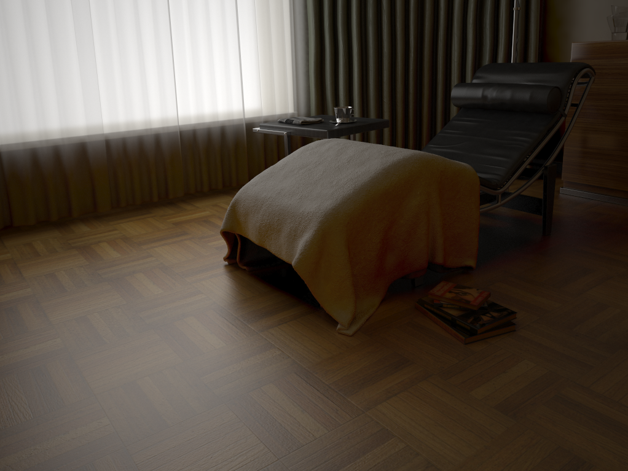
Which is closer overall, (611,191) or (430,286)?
(430,286)

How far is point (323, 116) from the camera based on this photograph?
3.15m

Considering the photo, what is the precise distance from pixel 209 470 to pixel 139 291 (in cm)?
106

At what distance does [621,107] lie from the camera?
2897 mm

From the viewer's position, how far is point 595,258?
2.31 metres

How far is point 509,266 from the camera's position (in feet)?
7.44

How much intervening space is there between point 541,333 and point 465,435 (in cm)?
58

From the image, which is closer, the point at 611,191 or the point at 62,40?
the point at 62,40

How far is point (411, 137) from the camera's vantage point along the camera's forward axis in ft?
12.3

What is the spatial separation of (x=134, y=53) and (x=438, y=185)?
200cm

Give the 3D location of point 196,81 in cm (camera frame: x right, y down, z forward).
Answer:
(-72, -95, 328)

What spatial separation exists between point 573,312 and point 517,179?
1.99 meters

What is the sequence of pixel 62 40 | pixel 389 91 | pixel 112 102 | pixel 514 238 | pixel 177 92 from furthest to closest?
pixel 389 91, pixel 177 92, pixel 112 102, pixel 62 40, pixel 514 238

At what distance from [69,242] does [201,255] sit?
760 millimetres

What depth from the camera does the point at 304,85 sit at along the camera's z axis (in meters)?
3.78

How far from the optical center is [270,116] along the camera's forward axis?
367 cm

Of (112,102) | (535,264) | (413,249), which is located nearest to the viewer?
(413,249)

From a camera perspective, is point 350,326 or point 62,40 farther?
point 62,40

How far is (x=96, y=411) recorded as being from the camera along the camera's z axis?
1456 millimetres

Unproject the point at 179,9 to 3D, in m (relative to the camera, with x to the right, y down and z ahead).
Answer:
(-0.80, -1.34, 3.12)

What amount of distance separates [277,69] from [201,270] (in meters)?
1.84

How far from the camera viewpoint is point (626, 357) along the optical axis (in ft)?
5.27

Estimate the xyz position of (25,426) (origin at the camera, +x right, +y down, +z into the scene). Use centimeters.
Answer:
(-72, 48, 141)
